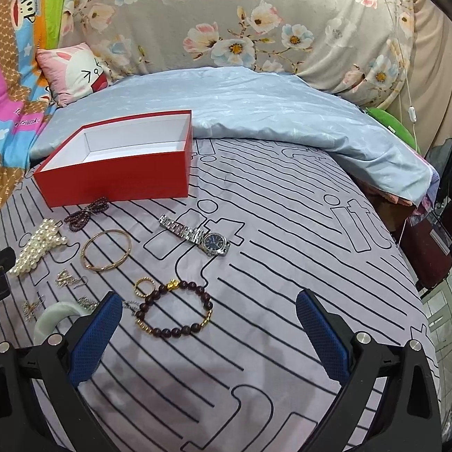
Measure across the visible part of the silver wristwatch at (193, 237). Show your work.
Physical size ≈ 7.5 cm
Opposite edges: (164, 227), (228, 249)
Size in pixels = sqrt((228 - 164)^2 + (249 - 227)^2) = 68 px
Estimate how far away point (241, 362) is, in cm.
14.5
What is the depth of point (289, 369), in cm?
13.8
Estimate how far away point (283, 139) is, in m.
0.387
